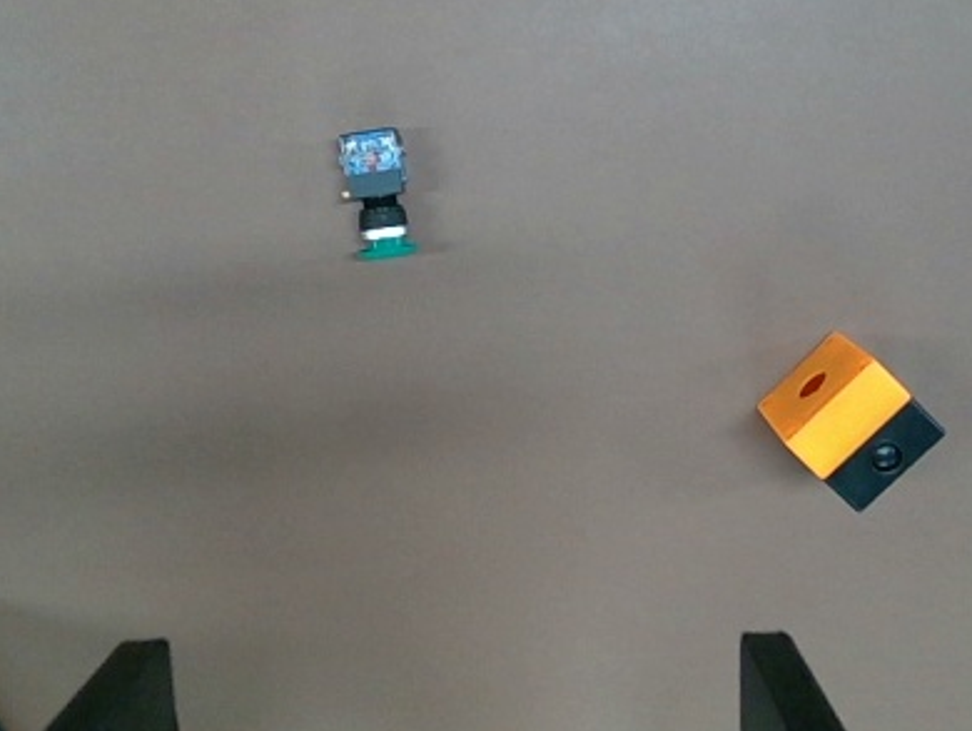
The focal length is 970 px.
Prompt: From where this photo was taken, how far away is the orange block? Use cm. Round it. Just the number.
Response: 56

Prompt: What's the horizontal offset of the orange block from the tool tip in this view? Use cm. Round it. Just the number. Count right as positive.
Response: 20

